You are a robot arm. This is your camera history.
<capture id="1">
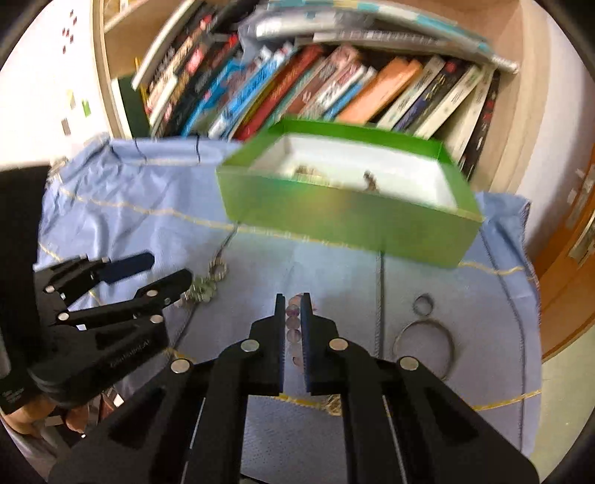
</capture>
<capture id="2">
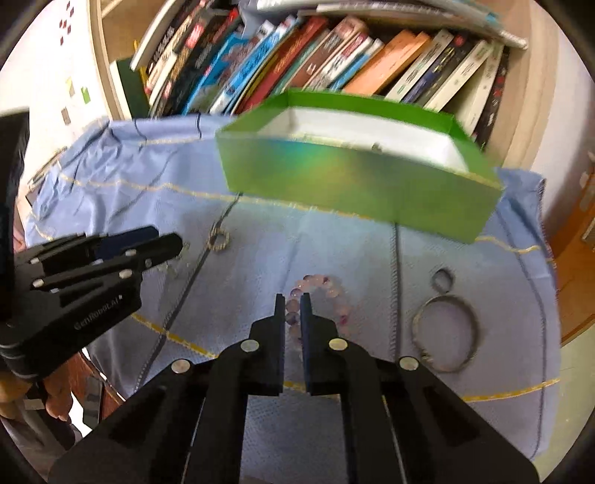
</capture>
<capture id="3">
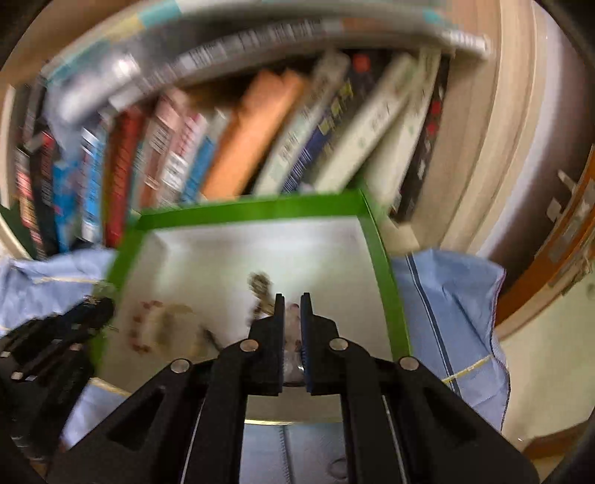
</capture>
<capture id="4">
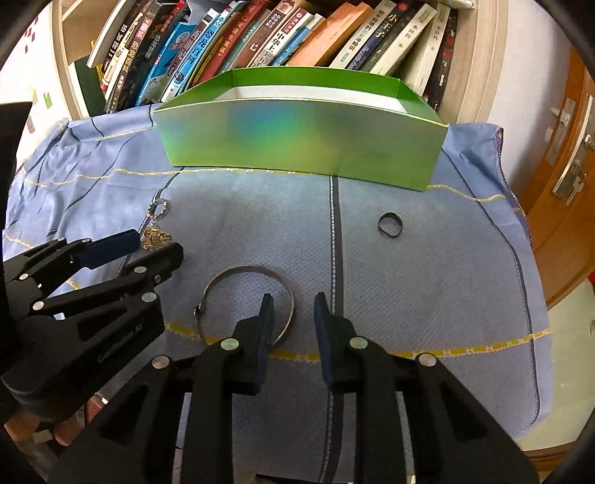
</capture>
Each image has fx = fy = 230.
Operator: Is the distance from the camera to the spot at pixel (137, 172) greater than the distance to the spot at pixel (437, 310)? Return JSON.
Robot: {"estimate": true}
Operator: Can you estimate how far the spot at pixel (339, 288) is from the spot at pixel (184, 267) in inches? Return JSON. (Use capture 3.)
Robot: {"estimate_in": 7.6}
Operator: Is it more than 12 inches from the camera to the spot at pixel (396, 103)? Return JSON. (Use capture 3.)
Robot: {"estimate": false}
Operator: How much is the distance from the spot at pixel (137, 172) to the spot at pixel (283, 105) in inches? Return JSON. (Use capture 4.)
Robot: {"estimate_in": 8.0}
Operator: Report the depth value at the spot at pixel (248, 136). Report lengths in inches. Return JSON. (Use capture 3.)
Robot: {"estimate_in": 7.8}
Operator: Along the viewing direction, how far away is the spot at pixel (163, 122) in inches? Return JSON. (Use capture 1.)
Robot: {"estimate_in": 13.9}
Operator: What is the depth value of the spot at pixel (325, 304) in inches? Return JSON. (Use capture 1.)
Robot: {"estimate_in": 7.7}
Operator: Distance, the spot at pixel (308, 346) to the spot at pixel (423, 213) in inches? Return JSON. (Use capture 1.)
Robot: {"estimate_in": 6.3}
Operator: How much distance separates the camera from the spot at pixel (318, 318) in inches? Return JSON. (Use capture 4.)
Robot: {"estimate_in": 4.1}
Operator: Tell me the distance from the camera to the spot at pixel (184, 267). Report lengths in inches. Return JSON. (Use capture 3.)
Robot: {"estimate_in": 10.7}
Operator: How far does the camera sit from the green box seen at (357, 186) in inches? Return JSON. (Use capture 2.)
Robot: {"estimate_in": 7.5}
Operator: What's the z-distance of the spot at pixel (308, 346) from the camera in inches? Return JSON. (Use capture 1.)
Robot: {"estimate_in": 3.2}
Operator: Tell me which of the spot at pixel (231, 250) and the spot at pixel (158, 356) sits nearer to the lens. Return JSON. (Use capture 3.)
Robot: {"estimate": "spot at pixel (158, 356)"}
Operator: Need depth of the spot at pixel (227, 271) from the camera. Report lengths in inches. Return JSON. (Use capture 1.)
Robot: {"estimate_in": 8.7}
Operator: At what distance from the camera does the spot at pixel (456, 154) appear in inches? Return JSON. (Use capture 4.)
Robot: {"estimate_in": 9.8}
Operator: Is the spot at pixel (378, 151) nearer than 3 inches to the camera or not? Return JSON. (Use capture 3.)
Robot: {"estimate": false}
